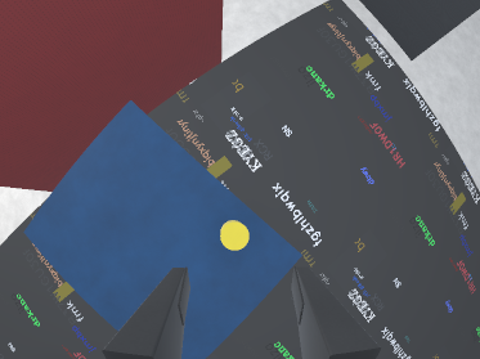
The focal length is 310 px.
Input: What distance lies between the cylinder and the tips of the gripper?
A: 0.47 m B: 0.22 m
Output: B: 0.22 m
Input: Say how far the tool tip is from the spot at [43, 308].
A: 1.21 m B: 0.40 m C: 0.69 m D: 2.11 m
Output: B: 0.40 m
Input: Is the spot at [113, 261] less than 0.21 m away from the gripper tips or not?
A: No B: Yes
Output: A: No
